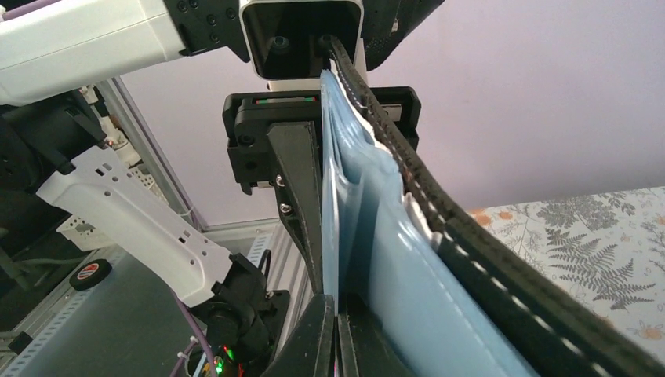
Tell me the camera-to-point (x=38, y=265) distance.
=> 163 cm.
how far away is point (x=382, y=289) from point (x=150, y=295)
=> 69 cm.
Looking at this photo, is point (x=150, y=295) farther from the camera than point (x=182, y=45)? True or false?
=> True.
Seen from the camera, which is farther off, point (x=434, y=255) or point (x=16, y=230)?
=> Point (x=16, y=230).
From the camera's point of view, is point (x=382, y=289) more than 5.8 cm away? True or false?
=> True.
